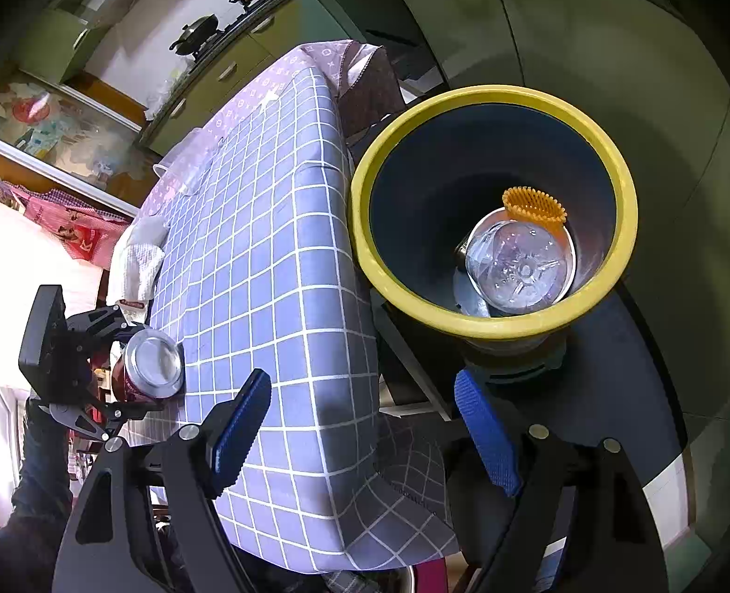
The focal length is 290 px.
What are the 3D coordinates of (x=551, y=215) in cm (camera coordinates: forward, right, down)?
(25.1, 19.9, -8.7)

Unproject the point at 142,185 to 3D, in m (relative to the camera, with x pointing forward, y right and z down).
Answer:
(1.067, -1.140, -0.579)

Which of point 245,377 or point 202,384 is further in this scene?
point 202,384

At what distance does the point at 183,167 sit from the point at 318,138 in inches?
13.53

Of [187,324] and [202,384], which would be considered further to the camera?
[187,324]

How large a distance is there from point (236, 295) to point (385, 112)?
17.30 inches

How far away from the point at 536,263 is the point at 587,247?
12.0cm

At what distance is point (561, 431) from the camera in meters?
0.58

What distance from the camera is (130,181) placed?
1.00m

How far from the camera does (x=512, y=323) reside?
150mm

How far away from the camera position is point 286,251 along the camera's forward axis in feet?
0.63

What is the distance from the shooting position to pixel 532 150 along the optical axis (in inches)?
8.97

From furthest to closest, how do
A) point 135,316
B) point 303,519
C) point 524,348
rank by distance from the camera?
point 524,348
point 135,316
point 303,519

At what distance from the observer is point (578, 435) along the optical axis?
550 mm

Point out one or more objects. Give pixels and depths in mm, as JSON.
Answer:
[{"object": "bin", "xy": [494, 112], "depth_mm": 216}]

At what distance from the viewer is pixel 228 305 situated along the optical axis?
215 millimetres

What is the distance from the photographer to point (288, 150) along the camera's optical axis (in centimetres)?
23.4

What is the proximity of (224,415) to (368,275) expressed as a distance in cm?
14.3
